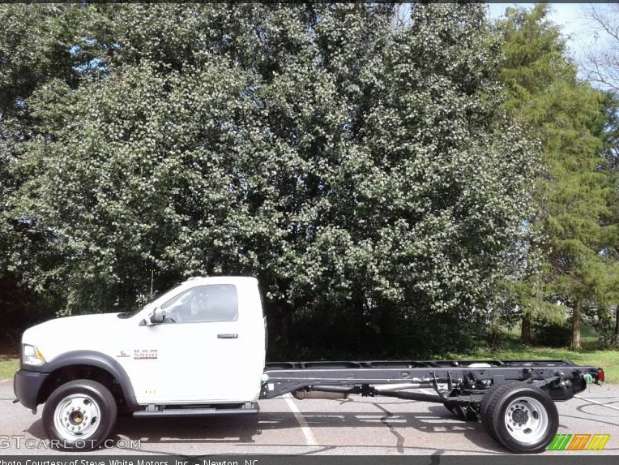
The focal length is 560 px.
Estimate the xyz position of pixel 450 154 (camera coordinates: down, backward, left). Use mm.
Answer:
(-1704, -12279, -3096)

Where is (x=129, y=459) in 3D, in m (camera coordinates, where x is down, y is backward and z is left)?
(2.43, -6.01, 1.93)

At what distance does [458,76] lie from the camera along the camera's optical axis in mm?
13970

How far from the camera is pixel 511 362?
323 inches

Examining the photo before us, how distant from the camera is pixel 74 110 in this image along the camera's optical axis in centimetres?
1300

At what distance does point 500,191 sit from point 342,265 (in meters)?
4.08

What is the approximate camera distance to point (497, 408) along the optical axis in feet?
21.3

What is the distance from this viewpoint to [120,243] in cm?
1147

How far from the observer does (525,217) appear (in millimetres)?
13458

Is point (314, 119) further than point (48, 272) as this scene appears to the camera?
No

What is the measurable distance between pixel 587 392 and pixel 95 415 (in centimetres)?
890

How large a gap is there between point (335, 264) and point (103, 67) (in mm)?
8628

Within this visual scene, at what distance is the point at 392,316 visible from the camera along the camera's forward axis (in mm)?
16774

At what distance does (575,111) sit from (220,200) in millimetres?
14921

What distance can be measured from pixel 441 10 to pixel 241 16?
4.79 m

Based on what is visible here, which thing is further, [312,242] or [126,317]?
[312,242]

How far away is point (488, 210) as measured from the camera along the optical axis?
472 inches

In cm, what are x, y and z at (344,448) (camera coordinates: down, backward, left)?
(251, -656, -41)

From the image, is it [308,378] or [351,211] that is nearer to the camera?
[308,378]

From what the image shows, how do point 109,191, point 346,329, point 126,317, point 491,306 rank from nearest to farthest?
point 126,317
point 109,191
point 491,306
point 346,329

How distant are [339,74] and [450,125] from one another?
2752 millimetres

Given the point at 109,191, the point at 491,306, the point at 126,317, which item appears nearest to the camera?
the point at 126,317

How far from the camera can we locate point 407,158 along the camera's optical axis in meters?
12.2
